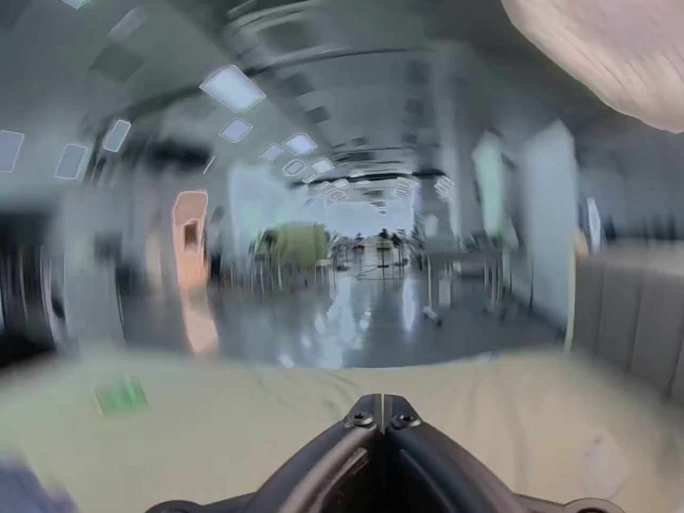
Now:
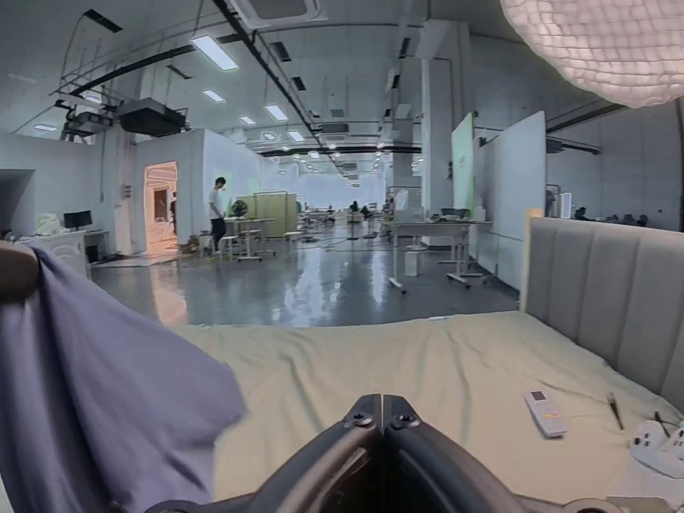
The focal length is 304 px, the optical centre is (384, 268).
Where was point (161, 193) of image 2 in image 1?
[191, 226]
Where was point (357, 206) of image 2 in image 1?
[387, 233]
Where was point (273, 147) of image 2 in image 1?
[299, 178]
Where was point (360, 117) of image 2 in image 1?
[382, 144]
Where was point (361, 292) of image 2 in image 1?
[392, 322]
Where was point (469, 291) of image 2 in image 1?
[505, 318]
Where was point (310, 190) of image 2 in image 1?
[338, 218]
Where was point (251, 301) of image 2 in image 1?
[282, 329]
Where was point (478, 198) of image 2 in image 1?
[509, 220]
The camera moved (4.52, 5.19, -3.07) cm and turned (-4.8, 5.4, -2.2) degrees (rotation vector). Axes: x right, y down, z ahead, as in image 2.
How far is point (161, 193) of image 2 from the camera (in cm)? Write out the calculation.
Match in image 1: (191, 226)
Lens distortion: too large to triangulate
Depth ≈ 613.3 cm
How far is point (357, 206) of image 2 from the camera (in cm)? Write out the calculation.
Match in image 1: (387, 233)
Lens distortion: small
Without the rotation = (387, 233) rotated by (4.8, -5.4, 2.2) degrees = (360, 206)
Disparity in x = 360 − 357 = 3 px, too small to triangulate
Depth ≈ 721.0 cm
